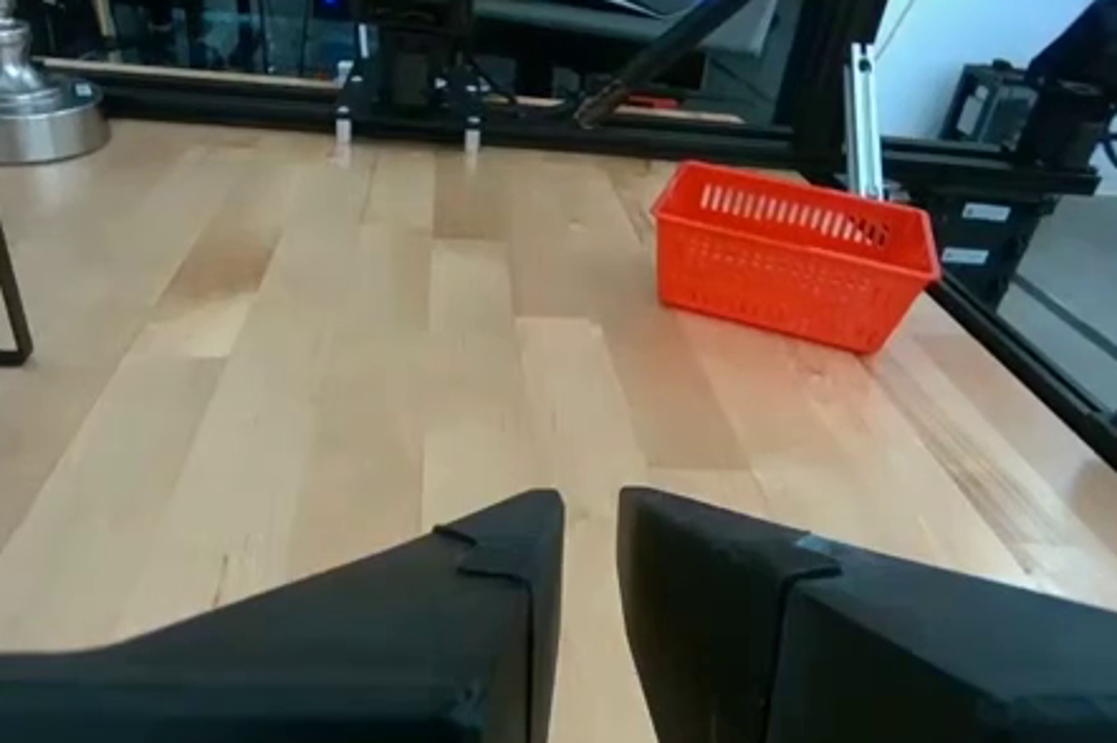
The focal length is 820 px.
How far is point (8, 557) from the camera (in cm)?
27.4
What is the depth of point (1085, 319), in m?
2.979
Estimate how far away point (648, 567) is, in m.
0.089
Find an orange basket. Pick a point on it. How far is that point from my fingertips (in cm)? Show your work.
Where the fingertips would meet: at (590, 533), depth ≈ 11.0 cm
Orange basket: at (797, 259), depth ≈ 44.2 cm
Ahead = object depth − fingertip depth = 44.2 − 11.0 = 33.2 cm
Right of the fingertips ≈ 14.3 cm
Down from the fingertips ≈ -9.0 cm
Straight-line distance = √(ahead² + right² + down²) = √(33.2² + 14.3² + (-9.0)²) = 37.3 cm
